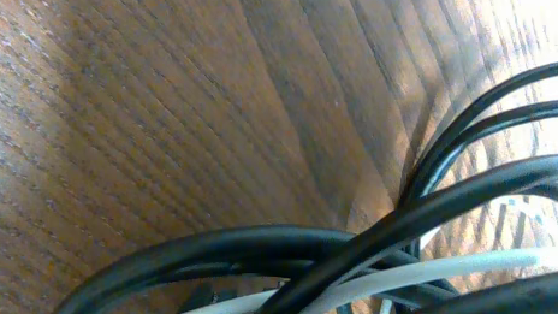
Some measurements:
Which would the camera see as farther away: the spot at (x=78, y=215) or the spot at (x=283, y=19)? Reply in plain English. Depth comparison of the spot at (x=78, y=215) and the spot at (x=283, y=19): the farther is the spot at (x=283, y=19).
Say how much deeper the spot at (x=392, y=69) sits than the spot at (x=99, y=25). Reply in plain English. The depth gap between the spot at (x=99, y=25) and the farther spot at (x=392, y=69) is 4.8 cm.
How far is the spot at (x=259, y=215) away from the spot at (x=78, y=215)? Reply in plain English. A straight line from the spot at (x=259, y=215) to the spot at (x=78, y=215) would be 4.4 cm long.
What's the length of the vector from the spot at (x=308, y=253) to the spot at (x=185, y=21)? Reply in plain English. The vector from the spot at (x=308, y=253) to the spot at (x=185, y=21) has a length of 5.6 cm.
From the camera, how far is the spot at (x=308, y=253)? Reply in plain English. Relative to the camera, the spot at (x=308, y=253) sits at a depth of 8.4 cm.
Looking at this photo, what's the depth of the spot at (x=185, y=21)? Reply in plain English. Along the camera's viewing axis, the spot at (x=185, y=21) is 8.2 cm out.
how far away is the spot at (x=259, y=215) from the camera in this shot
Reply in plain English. Relative to the camera, the spot at (x=259, y=215) sits at a depth of 10.1 cm.
